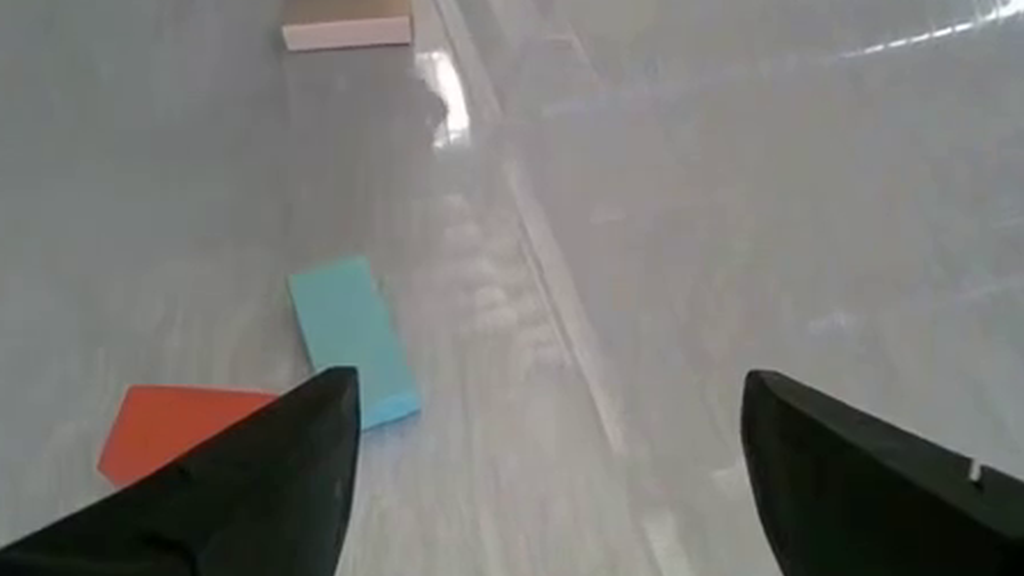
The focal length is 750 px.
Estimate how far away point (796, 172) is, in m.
0.31
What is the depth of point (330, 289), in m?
0.26
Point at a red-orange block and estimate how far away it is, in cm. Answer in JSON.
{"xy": [172, 417], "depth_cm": 23.5}
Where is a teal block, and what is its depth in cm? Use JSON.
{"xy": [350, 339], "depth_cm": 25.1}
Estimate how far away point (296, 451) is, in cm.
7.7
